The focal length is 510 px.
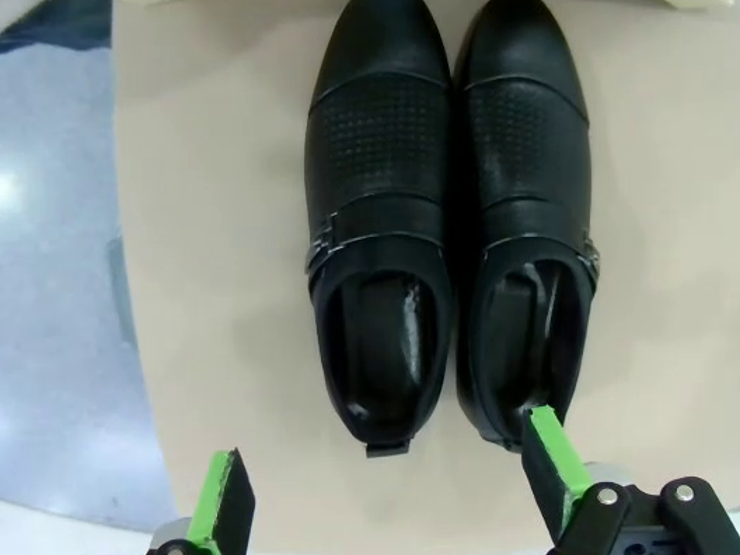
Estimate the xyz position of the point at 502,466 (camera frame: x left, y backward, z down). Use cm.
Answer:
(-10.5, -37.5, 14.8)

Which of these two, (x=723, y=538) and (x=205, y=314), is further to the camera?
(x=205, y=314)

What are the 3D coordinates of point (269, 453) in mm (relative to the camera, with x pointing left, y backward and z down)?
(77, -375, 137)

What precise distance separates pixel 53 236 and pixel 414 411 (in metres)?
1.413

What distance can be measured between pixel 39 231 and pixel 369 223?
1435 mm

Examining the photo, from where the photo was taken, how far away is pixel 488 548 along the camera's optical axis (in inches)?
15.62

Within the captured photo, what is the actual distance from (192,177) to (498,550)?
0.394 metres

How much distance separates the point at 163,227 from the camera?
0.334m

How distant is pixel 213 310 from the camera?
0.348 meters

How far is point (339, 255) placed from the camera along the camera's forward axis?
0.818 feet

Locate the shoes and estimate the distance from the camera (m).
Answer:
(450, 202), 0.259 m

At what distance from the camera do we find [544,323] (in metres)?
0.262

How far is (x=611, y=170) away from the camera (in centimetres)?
32.0

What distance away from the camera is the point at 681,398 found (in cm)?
36.0

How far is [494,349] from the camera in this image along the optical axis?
0.265 meters

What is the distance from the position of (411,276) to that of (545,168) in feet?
0.315

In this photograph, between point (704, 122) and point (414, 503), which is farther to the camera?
point (414, 503)
